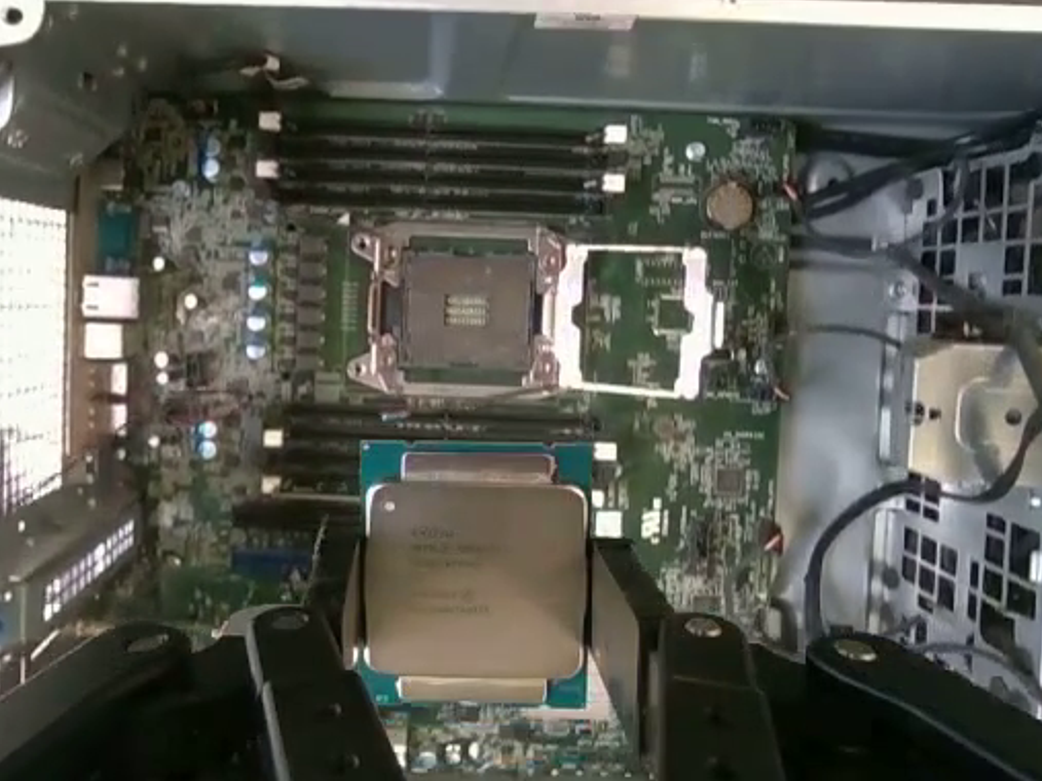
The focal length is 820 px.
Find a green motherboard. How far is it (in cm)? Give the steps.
Location: (253, 204)
Opposite edges: (134, 370), (781, 360)
Apparent span = √((781 − 134)² + (370 − 360)²) = 647 px
Physical span ≈ 29.0 cm
Depth = focal length × physical span ÷ apparent span = 820 × 29.0 ÷ 647 = 36.8 cm
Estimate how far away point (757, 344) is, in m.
0.365
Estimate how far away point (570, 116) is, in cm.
36.1
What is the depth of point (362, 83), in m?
0.341
